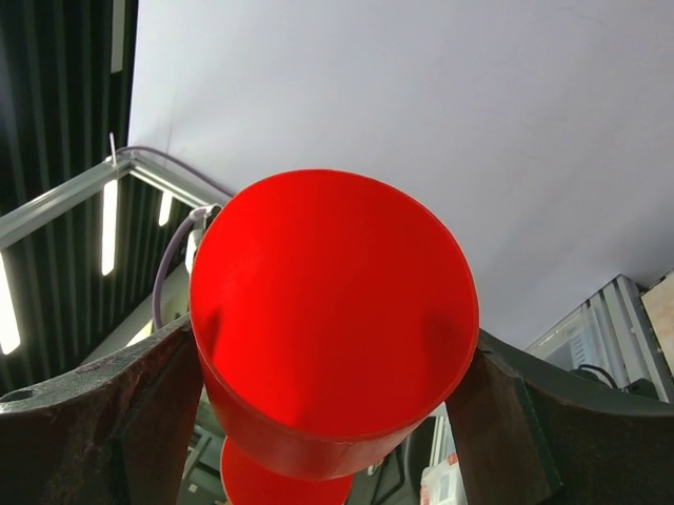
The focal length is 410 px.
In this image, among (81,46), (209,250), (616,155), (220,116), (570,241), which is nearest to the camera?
(209,250)

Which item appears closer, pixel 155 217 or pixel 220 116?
pixel 220 116

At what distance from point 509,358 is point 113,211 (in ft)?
10.058

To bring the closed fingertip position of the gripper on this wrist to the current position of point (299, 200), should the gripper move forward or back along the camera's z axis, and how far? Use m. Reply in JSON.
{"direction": "back", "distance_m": 0.023}

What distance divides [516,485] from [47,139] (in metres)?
2.474

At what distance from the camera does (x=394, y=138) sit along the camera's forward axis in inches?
26.23

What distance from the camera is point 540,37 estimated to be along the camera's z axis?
0.532 metres

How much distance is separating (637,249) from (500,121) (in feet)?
1.008

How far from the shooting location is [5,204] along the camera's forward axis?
6.296ft

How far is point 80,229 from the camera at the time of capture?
8.390 feet

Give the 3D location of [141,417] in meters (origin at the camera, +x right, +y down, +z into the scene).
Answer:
(-0.039, 0.033, 0.082)

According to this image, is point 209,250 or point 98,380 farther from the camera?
point 209,250

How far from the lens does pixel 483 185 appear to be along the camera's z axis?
2.192 feet

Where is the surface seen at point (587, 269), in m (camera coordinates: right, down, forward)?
(0.427, 0.024, 0.697)

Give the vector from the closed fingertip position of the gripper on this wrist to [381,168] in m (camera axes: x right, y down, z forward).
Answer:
(0.080, -0.169, 0.555)

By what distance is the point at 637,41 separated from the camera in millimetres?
505

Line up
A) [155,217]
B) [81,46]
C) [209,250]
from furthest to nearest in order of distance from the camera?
[155,217]
[81,46]
[209,250]

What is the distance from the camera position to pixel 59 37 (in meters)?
1.783

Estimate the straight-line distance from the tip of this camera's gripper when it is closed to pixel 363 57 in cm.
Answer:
55.7

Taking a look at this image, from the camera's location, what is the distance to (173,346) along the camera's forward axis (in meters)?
0.105

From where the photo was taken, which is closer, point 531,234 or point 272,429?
point 272,429

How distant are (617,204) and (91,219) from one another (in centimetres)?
281.7

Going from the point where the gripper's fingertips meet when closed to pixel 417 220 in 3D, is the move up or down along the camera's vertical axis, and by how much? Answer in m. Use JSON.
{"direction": "up", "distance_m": 0.031}

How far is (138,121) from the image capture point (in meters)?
0.798

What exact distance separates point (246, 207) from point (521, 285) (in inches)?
28.91

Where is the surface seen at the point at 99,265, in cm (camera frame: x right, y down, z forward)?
(-168.1, 6.9, 289.9)

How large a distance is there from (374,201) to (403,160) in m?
0.581
